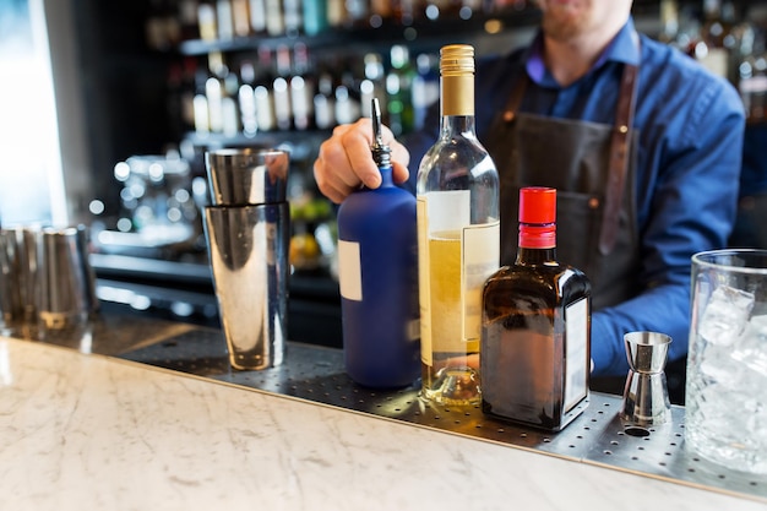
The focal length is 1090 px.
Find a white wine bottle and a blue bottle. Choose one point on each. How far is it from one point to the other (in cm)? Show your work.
White wine bottle: at (456, 238), depth ~ 92.6 cm
Blue bottle: at (380, 278), depth ~ 96.4 cm
Gap in the image plane ~ 7.4 cm
Depth gap = 96.4 - 92.6 = 3.8 cm
Straight-line distance = sqrt(gap in the image plane**2 + depth gap**2) = sqrt(7.4**2 + 3.8**2) = 8.3 cm
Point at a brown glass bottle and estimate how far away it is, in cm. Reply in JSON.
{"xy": [536, 327], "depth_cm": 86.5}
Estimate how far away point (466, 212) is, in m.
0.94
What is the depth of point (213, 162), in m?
1.05
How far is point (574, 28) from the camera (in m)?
1.34
